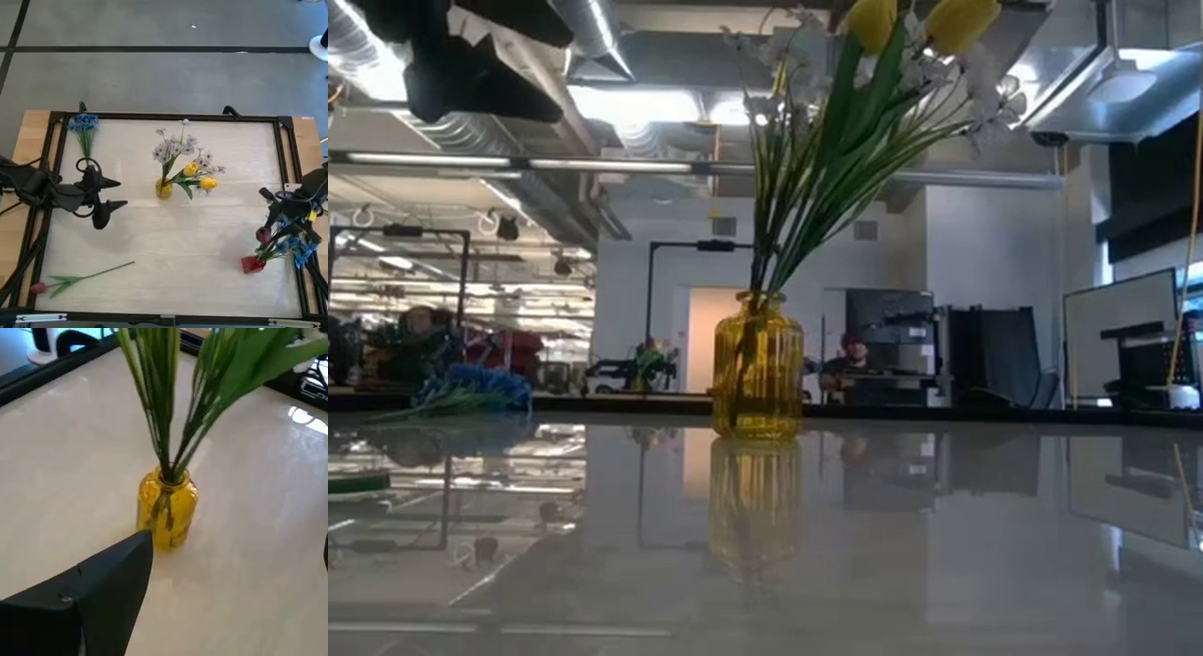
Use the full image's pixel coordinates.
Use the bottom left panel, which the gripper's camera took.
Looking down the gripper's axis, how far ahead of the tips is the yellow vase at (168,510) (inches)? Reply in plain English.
Counting only the direction the gripper points, the yellow vase at (168,510) is ahead of the jaw tips by 7.1 inches.
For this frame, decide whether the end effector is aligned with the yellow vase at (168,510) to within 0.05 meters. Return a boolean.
False
